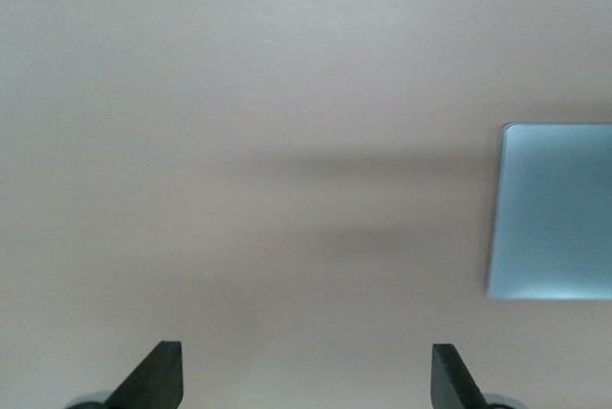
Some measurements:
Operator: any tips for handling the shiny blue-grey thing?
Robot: move over so all of it is in view first, then grip it gently by its edges so the smooth surface doesn't get scratched.
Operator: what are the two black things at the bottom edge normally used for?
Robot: they look like gripper fingers, which are used for grasping and holding things.
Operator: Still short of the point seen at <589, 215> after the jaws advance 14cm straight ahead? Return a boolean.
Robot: true
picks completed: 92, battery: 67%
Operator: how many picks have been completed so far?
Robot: 92 picks have been completed so far.
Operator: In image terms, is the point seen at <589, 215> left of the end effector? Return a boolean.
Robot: false
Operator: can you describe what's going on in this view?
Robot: the camera is looking at a plain, pale greyish surface with some soft shadows on it. a smooth, shiny blue-grey object with rounded corners is partly in view on the right, and two black gripper fingers poke in at the bottom. nothing is being held between the fingers.
